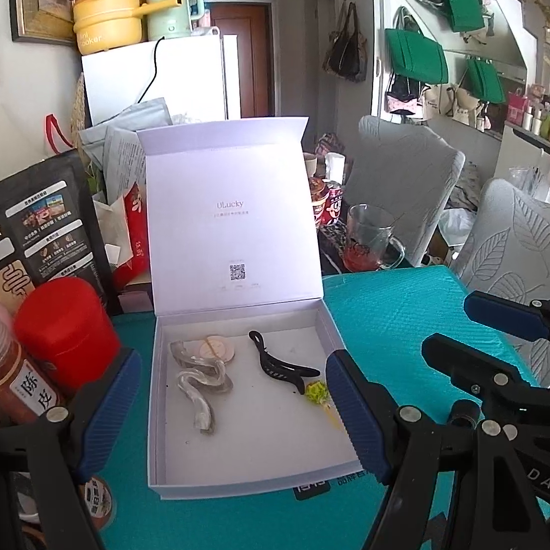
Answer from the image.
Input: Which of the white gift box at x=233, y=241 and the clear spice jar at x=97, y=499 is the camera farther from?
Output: The white gift box, it's more distant.
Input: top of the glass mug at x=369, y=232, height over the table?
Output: It reaches 0.088 m.
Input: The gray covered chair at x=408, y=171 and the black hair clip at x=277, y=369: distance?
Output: That's roughly 0.736 m.
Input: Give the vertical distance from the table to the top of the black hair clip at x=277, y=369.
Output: It reaches 0.020 m.
